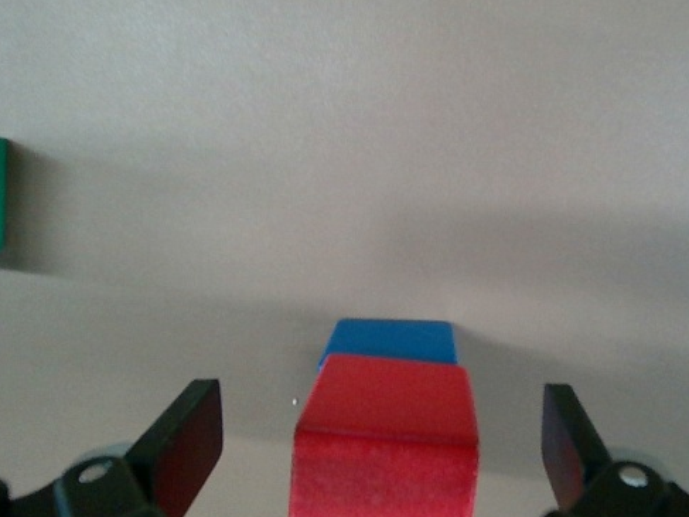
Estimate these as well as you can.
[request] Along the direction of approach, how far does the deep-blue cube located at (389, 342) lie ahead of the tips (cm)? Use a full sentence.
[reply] The gripper's remaining advance to be level with the deep-blue cube located at (389, 342) is 5.2 cm.
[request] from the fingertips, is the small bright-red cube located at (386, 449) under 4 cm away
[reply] Yes
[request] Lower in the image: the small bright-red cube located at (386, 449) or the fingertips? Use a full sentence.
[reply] The small bright-red cube located at (386, 449) is lower in the image.
